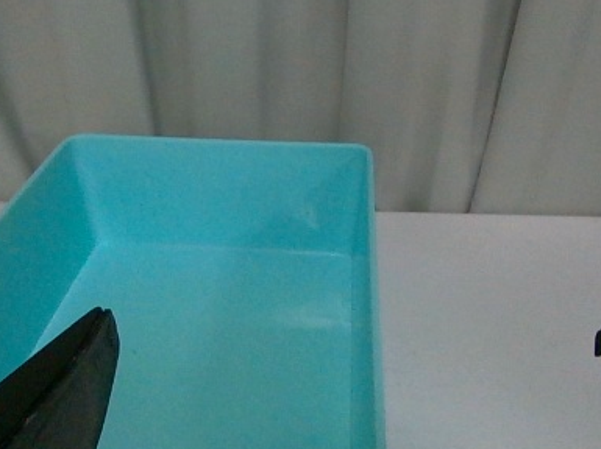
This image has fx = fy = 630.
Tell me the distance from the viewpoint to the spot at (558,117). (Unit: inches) 20.0 in
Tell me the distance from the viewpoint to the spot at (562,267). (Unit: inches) 20.7 in
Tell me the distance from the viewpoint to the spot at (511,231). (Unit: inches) 22.3 in
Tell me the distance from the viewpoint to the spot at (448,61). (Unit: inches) 19.1 in
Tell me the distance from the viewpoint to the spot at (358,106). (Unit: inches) 20.3 in
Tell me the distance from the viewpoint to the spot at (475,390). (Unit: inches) 16.5 in
